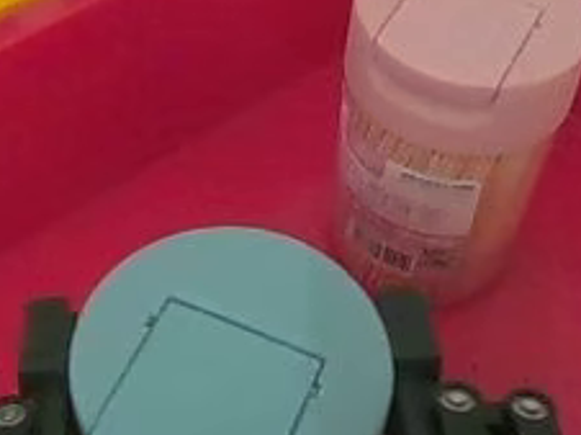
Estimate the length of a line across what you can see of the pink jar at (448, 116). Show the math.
Physical size ≈ 4.2 cm
Endpoints: (344, 95), (551, 138)
Size in the image = √((551 - 344)² + (138 - 95)²) = 211 px
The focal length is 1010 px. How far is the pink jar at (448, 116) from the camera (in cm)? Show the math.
Distance from the camera = focal length × physical size / size in the image = 1010 × 4.2 / 211 = 20.1 cm
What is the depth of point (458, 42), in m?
0.199
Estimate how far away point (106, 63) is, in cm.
24.4
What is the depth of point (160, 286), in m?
0.155
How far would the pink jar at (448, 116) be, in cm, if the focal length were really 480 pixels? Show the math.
Distance from the camera = focal length × physical size / size in the image = 480 × 4.2 / 211 = 9.6 cm
